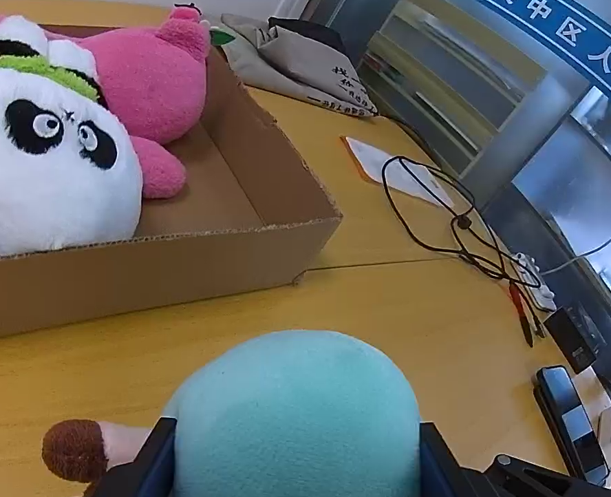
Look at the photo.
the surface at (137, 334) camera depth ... 10.3 inches.
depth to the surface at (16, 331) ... 8.3 inches.
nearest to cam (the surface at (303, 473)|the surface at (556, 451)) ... The surface at (303, 473).
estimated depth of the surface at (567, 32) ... 22.6 inches.
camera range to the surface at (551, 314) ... 22.0 inches.
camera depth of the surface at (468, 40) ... 29.3 inches.
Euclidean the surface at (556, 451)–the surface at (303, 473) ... 17.8 inches.
